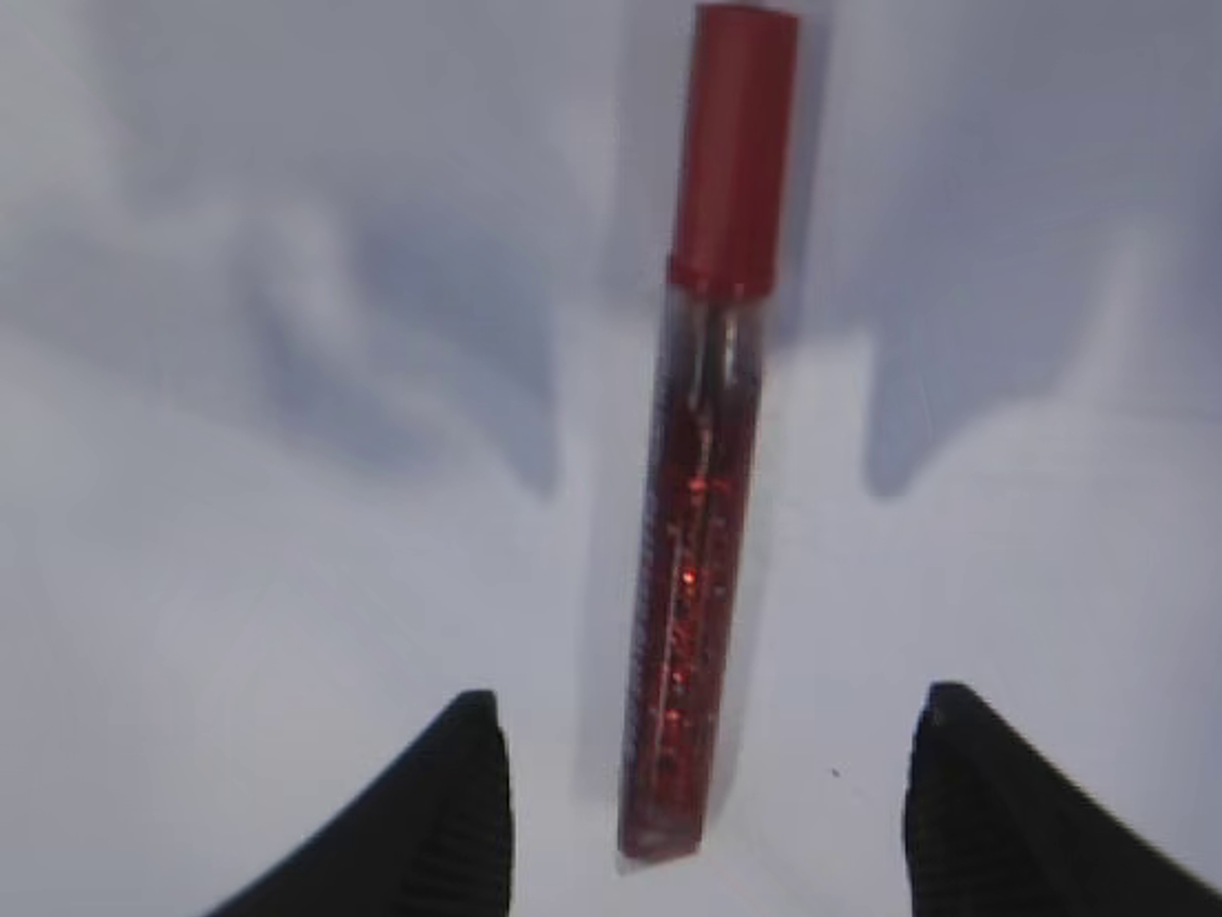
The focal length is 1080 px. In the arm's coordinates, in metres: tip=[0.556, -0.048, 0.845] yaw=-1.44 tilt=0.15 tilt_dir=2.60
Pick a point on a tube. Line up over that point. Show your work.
Tube: pixel (698, 510)
Going straight down, the gripper lands at: (723, 539)
Offset right in the picture ≈ -0.003 m
Offset up in the picture ≈ 0.004 m
Picture right, in the arm's axes = (cos(yaw), sin(yaw)) = (cos(-1.44), sin(-1.44)) = (0.130, -0.991)
Picture up, in the arm's axes = (-sin(yaw), cos(yaw)) = (0.991, 0.130)
Move = offset right × picture right + offset up × picture up = -0.003 × (0.130, -0.991) + 0.004 × (0.991, 0.130) = (0.004, 0.003) m
Target = tip + move = (0.556, -0.048) + (0.004, 0.003) = (0.560, -0.045) m
Length of the move = √(0.004² + 0.003²) = 0.005 m
Lined up to begin with (within 0.02 m)? 0.005 < 0.02, so yes
